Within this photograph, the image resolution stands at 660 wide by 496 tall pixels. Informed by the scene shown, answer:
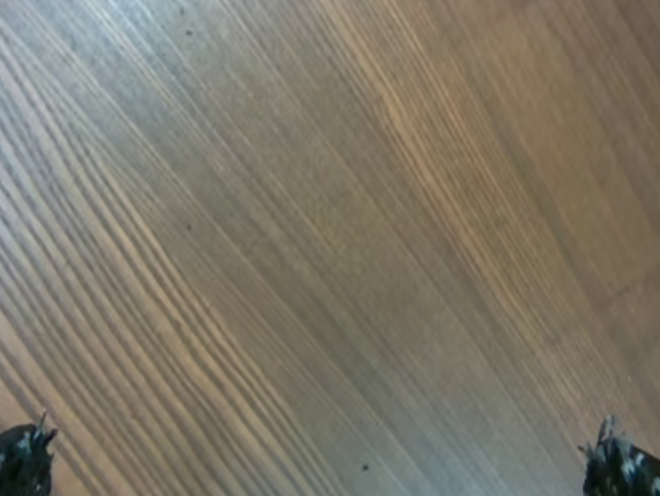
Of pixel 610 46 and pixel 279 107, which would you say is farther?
pixel 610 46

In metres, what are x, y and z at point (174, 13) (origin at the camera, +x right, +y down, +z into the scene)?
(-0.071, -0.106, 0.258)

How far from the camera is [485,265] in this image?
0.991 ft

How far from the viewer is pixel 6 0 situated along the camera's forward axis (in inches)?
9.68

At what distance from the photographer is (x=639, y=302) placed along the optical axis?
0.32 meters

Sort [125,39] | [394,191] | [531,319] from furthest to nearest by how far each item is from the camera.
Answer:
[531,319] > [394,191] > [125,39]

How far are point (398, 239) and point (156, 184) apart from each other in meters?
0.12

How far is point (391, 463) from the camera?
1.019 ft

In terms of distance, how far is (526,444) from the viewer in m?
0.32

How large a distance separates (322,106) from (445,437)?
19.0cm

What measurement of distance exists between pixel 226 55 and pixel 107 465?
21.1 cm

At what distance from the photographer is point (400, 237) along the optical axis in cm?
29.2

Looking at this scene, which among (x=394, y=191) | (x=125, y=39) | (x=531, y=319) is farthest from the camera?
(x=531, y=319)

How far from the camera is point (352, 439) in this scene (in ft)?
1.00

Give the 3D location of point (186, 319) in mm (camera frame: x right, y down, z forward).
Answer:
(-71, 36, 280)

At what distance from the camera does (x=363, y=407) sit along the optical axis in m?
0.30

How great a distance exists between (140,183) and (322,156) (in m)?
0.09

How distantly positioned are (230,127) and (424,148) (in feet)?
0.32

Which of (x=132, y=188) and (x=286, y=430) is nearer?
(x=132, y=188)

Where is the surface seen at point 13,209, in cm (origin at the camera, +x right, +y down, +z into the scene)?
(-14.6, -1.8, 25.9)

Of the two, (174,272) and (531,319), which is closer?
(174,272)

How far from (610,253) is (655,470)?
25.9 cm

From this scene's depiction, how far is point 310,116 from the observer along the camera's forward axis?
27.5 centimetres
